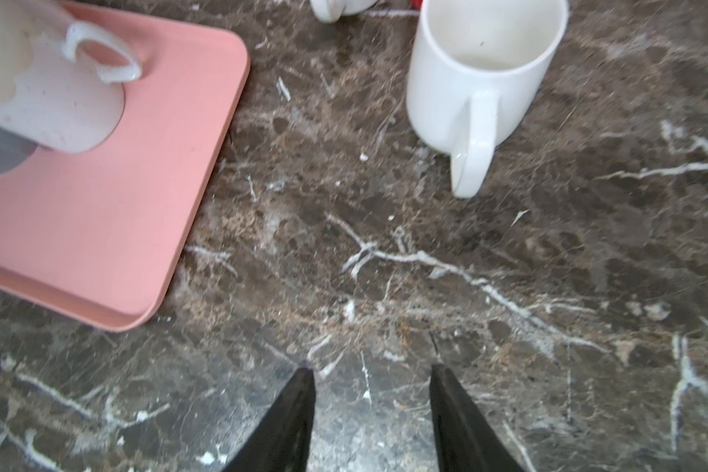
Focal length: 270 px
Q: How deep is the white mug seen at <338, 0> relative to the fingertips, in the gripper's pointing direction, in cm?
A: ~24.0cm
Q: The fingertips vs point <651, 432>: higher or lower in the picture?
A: higher
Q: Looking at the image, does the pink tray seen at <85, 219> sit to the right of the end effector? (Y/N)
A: N
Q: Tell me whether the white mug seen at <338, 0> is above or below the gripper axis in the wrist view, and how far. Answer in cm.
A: 14.5cm up
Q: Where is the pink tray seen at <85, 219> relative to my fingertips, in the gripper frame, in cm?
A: 26.3cm to the left; 2.3cm down; 17.0cm forward
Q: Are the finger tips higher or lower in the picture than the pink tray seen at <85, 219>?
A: lower
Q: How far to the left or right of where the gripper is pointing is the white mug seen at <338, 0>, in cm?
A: 2.6cm to the left
